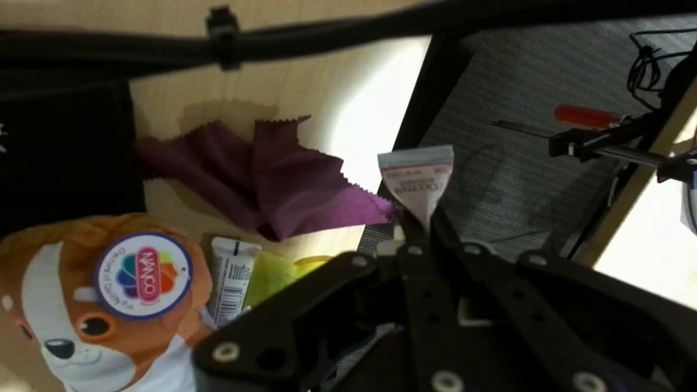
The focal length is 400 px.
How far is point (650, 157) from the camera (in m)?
0.386
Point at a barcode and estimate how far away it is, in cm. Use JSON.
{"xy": [232, 280], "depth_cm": 25.7}
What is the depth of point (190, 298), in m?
0.204
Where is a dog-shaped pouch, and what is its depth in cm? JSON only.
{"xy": [108, 348], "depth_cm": 19.1}
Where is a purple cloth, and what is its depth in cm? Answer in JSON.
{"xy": [293, 190], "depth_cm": 24.4}
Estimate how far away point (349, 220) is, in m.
0.263
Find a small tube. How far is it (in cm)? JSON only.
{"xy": [417, 179], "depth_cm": 15.1}
